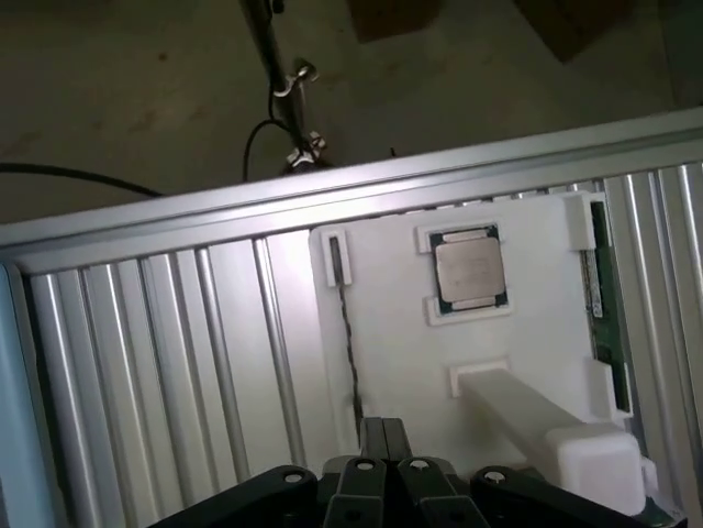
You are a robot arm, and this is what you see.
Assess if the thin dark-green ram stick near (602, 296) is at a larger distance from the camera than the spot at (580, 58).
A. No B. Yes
A. No
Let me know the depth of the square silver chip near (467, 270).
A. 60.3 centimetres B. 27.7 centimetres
B. 27.7 centimetres
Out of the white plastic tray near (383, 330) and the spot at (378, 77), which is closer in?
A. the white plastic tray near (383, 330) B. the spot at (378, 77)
A. the white plastic tray near (383, 330)
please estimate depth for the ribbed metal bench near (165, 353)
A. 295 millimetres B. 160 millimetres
A. 295 millimetres
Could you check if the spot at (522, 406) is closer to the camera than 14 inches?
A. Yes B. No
A. Yes
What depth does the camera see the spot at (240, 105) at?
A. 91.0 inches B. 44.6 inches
B. 44.6 inches
